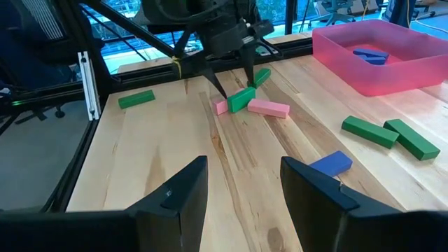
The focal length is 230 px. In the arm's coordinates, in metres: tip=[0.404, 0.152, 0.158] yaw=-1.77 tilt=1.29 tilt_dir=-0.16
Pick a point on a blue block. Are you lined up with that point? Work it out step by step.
Blue block: at (333, 164)
Spot straight below the gripper: below the picture
Gap right in the picture: about 0.107 m
Gap up in the picture: about 0.133 m
Picture right, in the arm's axes = (cos(yaw), sin(yaw)) = (cos(-1.77), sin(-1.77)) = (-0.198, -0.980)
Picture up, in the arm's axes = (-sin(yaw), cos(yaw)) = (0.980, -0.198)
Move = gap right * picture right + gap up * picture up = 0.107 * (-0.198, -0.980) + 0.133 * (0.980, -0.198) = (0.109, -0.131) m
Target = tip + move = (0.404, 0.152) + (0.109, -0.131) = (0.513, 0.021) m
Distance to move = sqrt(0.109^2 + (-0.131)^2) = 0.170 m
Lined up (within 0.02 m)? 0.170 >= 0.02, so no
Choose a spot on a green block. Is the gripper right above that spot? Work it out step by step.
Green block: at (376, 134)
Spot straight below the gripper: below the picture
Gap right in the picture: about 0.188 m
Gap up in the picture: about 0.186 m
Picture right, in the arm's axes = (cos(yaw), sin(yaw)) = (cos(-1.77), sin(-1.77)) = (-0.198, -0.980)
Picture up, in the arm's axes = (-sin(yaw), cos(yaw)) = (0.980, -0.198)
Move = gap right * picture right + gap up * picture up = 0.188 * (-0.198, -0.980) + 0.186 * (0.980, -0.198) = (0.145, -0.221) m
Target = tip + move = (0.404, 0.152) + (0.145, -0.221) = (0.549, -0.069) m
Distance to move = sqrt(0.145^2 + (-0.221)^2) = 0.264 m
Lined up (within 0.02 m)? 0.264 >= 0.02, so no
